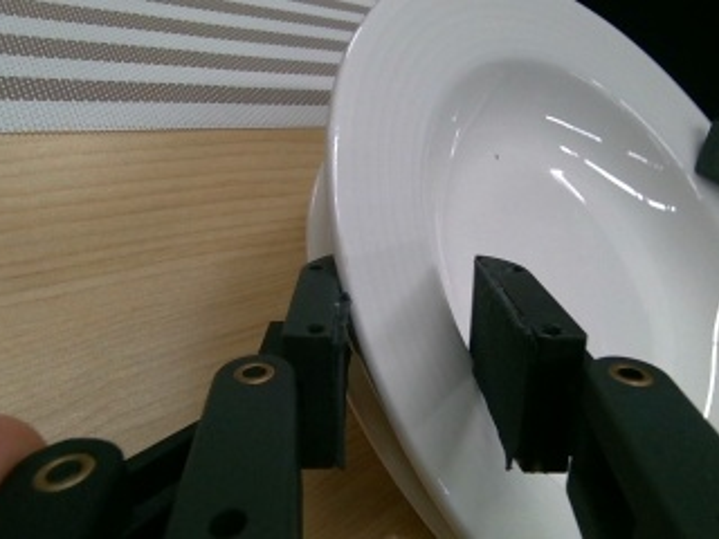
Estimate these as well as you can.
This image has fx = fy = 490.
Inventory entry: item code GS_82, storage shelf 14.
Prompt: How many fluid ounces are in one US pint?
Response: 16 US fluid ounces

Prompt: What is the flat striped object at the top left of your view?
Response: It looks like a woven placemat with white and greyish-brown stripes.

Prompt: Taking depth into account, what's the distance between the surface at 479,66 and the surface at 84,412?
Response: Around 14.8 cm, point to point.

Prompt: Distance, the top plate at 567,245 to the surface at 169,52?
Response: Straight line: 18.2 cm.

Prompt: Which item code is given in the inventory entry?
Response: GS_82

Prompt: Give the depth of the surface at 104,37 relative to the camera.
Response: The surface at 104,37 sits about 19.6 cm away.

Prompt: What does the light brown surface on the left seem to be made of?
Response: It seems to be made of wood, or a wood-look laminate.

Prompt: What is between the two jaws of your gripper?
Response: The rim of a white dish

